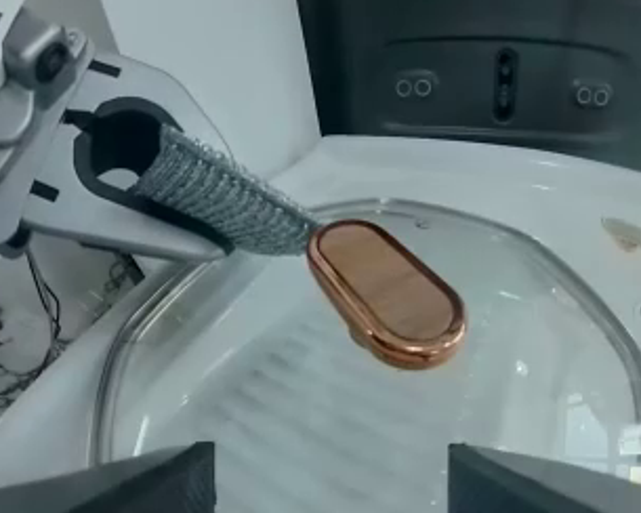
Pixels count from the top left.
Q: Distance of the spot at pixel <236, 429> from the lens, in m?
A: ~0.164 meters
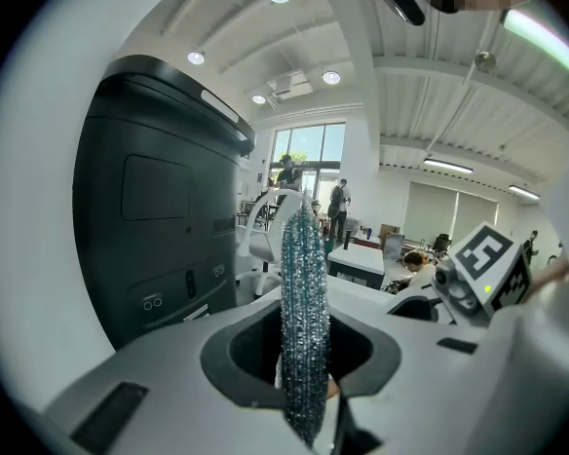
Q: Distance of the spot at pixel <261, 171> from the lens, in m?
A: ~6.543 meters
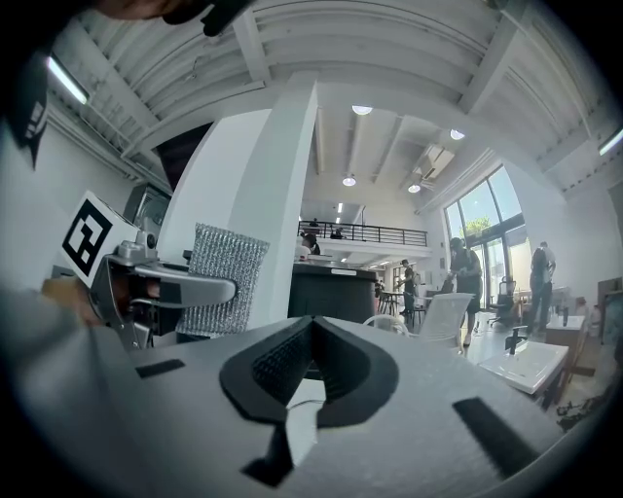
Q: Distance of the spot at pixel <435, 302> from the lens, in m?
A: ~0.818 meters
